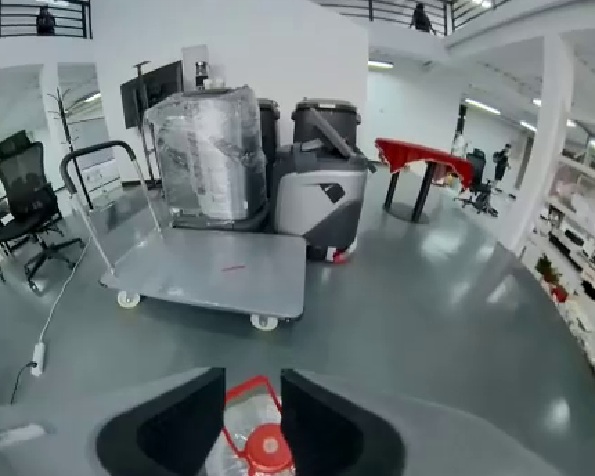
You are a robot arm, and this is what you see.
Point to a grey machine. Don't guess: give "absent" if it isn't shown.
(321, 193)
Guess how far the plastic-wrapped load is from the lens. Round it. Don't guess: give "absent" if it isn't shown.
4 feet
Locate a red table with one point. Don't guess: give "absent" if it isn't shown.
(425, 155)
